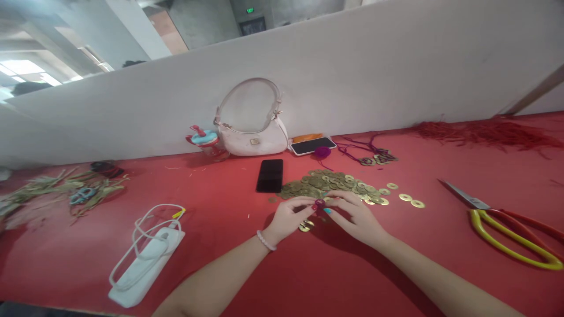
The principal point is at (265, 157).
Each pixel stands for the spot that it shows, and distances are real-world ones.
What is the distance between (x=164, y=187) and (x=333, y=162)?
0.61m

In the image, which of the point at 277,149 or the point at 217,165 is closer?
the point at 277,149

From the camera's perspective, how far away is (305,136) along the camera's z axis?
547 millimetres

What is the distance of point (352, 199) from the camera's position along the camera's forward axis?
26.3 centimetres

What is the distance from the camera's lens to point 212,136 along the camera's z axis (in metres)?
0.48

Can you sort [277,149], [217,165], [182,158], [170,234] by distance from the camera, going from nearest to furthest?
[170,234] < [277,149] < [217,165] < [182,158]

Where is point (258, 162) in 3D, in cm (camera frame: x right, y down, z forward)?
(-2.5, 2.5, 51.1)

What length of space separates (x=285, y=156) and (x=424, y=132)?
0.48 m

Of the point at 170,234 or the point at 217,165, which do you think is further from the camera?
the point at 217,165

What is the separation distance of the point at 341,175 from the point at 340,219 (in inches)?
7.54

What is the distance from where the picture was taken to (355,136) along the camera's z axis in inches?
20.76

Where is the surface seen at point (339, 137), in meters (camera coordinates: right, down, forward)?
(0.291, -0.101, 0.539)

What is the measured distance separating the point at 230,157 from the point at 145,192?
13.79 inches

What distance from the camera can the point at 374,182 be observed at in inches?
14.43

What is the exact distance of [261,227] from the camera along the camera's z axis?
332 mm

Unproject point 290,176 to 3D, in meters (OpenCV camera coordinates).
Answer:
(0.080, 0.081, 0.427)

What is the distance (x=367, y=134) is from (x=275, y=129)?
36.3cm

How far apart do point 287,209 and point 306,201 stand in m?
0.04

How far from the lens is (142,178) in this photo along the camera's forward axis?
590 mm

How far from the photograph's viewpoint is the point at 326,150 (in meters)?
0.45

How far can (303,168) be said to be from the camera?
0.45 meters

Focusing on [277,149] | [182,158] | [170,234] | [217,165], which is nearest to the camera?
[170,234]
